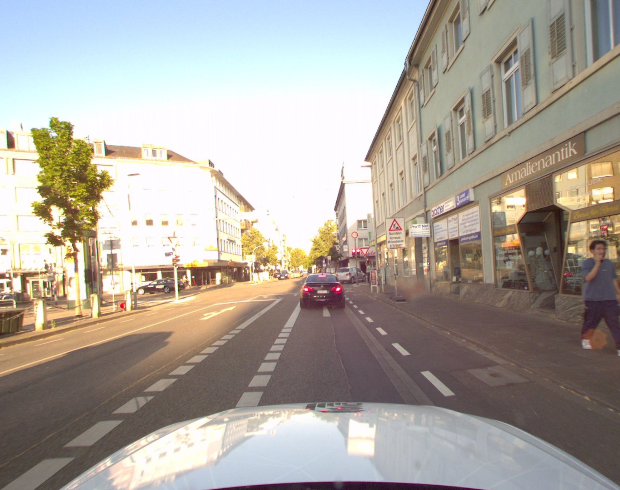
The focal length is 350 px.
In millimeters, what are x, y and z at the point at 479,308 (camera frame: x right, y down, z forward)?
(5042, 1867, 9832)

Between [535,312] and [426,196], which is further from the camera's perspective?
[426,196]

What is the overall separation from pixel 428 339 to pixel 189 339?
217 inches

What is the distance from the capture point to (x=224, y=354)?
6460mm

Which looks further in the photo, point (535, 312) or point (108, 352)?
point (535, 312)

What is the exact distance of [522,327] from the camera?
22.5ft

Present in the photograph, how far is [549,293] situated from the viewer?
8.42 meters

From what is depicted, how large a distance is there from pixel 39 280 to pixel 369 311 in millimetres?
39212

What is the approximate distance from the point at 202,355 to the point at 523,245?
962cm

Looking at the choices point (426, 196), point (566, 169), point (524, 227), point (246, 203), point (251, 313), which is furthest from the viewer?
point (246, 203)

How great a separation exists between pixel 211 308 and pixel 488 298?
1202cm

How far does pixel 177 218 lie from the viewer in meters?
50.6

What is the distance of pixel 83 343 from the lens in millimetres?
8964

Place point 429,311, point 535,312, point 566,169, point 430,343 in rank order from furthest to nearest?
point 429,311 → point 535,312 → point 566,169 → point 430,343

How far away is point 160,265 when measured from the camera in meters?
44.3

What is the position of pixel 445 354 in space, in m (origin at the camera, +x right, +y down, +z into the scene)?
(2.31, 1.82, 5.62)

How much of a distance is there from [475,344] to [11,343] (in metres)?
12.5

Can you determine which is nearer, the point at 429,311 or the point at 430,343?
the point at 430,343

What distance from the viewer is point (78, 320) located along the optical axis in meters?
14.7

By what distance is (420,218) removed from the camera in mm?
16571

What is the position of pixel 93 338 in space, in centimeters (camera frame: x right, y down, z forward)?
(-598, 260, 986)

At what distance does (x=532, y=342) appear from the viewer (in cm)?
554

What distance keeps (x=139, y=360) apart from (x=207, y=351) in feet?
3.86
